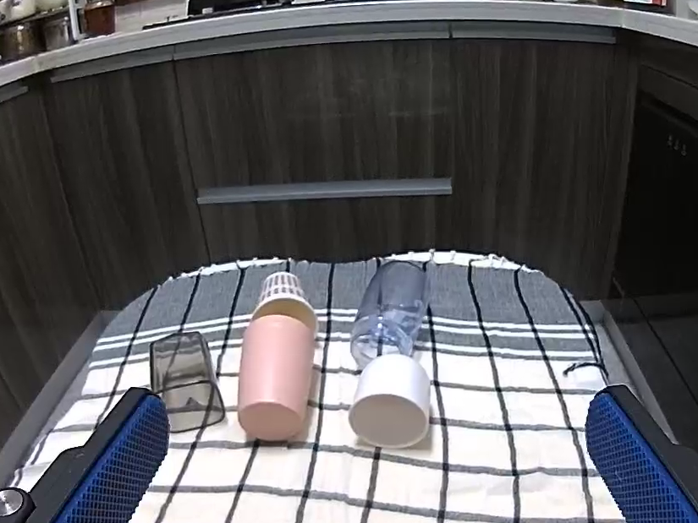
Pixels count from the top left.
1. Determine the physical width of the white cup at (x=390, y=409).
~63 millimeters
